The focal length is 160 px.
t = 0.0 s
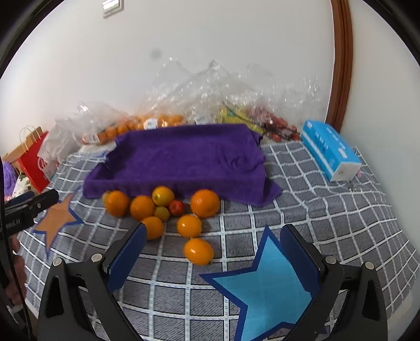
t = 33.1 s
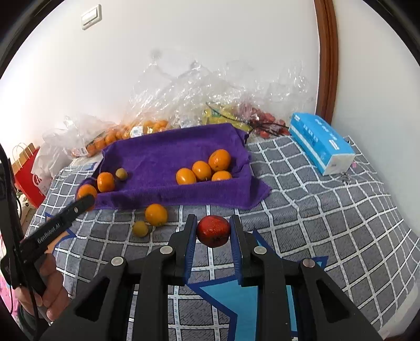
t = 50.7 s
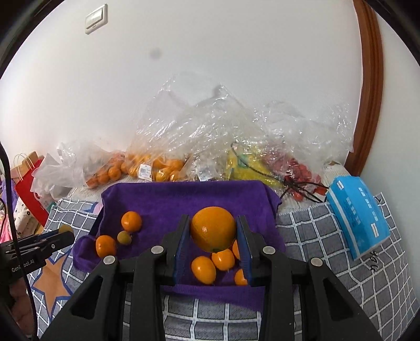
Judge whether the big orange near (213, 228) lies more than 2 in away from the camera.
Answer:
yes
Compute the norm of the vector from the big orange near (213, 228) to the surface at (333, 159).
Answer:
around 17.5 in
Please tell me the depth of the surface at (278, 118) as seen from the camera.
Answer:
around 9.0 in
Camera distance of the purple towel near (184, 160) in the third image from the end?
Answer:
around 13.3 in
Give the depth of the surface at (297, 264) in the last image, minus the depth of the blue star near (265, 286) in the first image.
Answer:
-3.2 in
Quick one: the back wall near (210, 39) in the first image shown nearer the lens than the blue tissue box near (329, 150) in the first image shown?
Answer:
no
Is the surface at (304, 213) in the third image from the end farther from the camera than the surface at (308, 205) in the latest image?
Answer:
no
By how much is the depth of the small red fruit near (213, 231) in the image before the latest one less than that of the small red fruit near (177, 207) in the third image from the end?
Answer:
5.1 in
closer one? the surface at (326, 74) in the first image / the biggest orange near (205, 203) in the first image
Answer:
the biggest orange near (205, 203) in the first image
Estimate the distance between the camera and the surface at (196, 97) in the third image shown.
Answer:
around 14.1 in
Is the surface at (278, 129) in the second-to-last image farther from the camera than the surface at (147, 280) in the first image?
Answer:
yes
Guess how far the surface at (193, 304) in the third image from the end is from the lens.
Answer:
around 5.4 in
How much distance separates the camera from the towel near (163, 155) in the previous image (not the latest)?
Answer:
around 14.3 in
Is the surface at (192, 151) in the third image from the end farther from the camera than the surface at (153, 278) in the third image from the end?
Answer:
yes
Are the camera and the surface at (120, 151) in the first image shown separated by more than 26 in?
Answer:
no
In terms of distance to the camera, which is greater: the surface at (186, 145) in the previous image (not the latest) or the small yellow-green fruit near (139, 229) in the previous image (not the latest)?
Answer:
the surface at (186, 145) in the previous image (not the latest)
